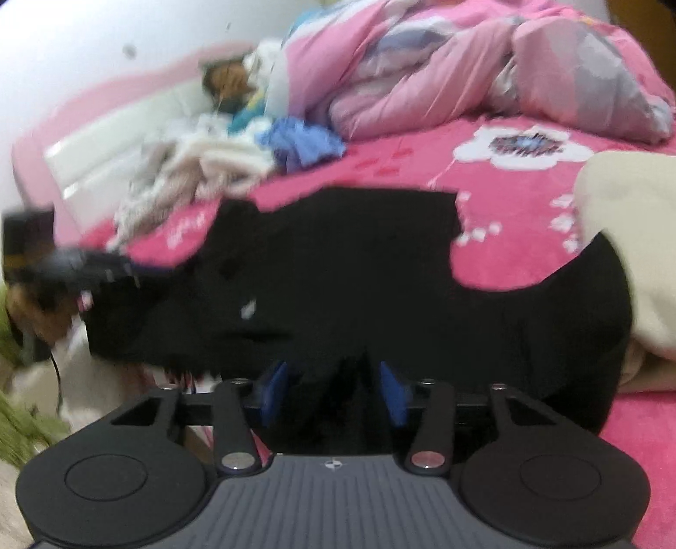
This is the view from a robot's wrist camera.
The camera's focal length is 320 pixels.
- Pixel (176, 249) or pixel (328, 51), which one's closer?
= pixel (176, 249)
- Pixel (469, 486) or pixel (345, 70), which one's closer?
= pixel (469, 486)
- Pixel (261, 504) or pixel (578, 250), which one's closer?
= pixel (261, 504)
- How far away does pixel (234, 523) sit from the point where this was shot in inches?
= 1.5
